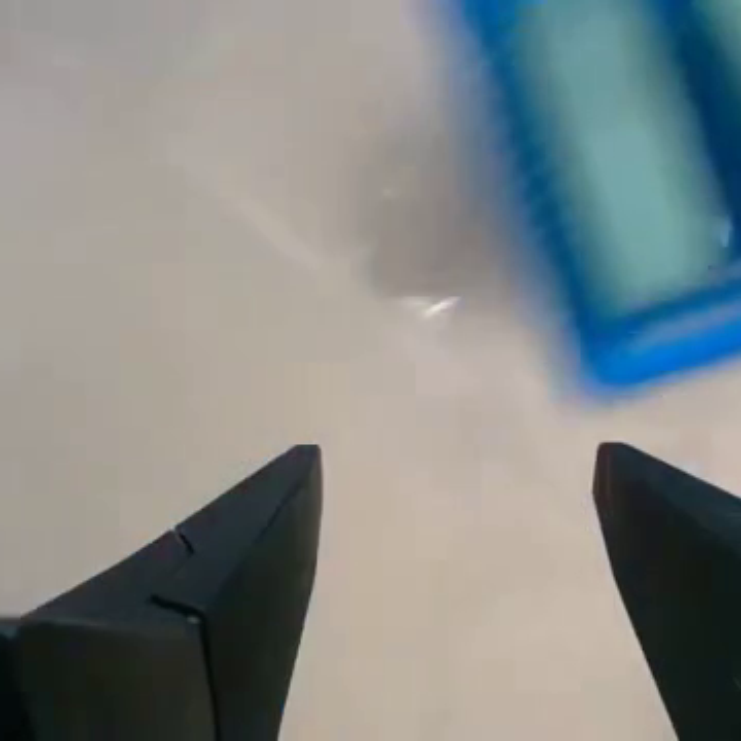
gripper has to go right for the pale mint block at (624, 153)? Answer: Yes
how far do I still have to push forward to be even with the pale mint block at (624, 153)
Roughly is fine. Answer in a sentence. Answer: The remaining forward travel before the fingers are even with the pale mint block at (624, 153) is 9 cm.
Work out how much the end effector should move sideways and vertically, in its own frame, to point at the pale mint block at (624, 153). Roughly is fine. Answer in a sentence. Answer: To line the gripper up with the pale mint block at (624, 153) in its own frame, it should move 5 cm to the right and 5 cm up.
